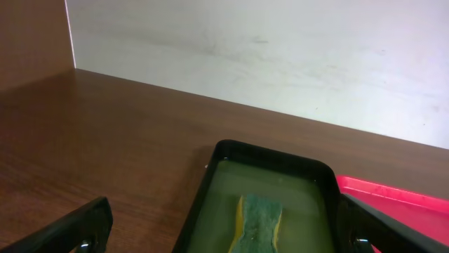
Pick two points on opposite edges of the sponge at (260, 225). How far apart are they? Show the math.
Real size ~ 4.9 cm
Edge pixels: (236, 223), (277, 228)
Size in pixels = sqrt((277 - 236)**2 + (228 - 223)**2) = 41 px
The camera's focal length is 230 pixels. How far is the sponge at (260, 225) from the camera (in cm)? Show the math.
Distance from the camera = focal length * real size / size in pixels = 230 * 4.9 / 41 = 27.5 cm
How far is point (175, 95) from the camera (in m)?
0.62
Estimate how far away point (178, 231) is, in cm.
26.8
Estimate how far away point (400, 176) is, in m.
0.45
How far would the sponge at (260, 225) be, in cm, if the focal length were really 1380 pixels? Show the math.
Distance from the camera = focal length * real size / size in pixels = 1380 * 4.9 / 41 = 164.9 cm
